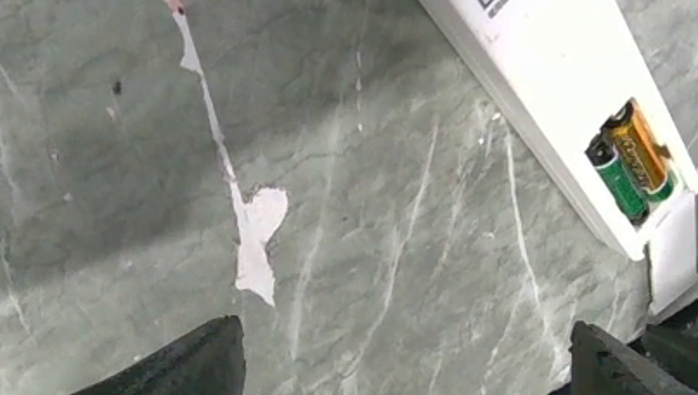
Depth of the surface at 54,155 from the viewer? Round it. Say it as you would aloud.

fifteen centimetres

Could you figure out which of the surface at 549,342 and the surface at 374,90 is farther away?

the surface at 549,342

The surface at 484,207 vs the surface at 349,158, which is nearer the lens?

the surface at 349,158

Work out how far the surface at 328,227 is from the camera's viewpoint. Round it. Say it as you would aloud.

twenty centimetres

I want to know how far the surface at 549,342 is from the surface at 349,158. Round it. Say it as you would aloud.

twelve centimetres

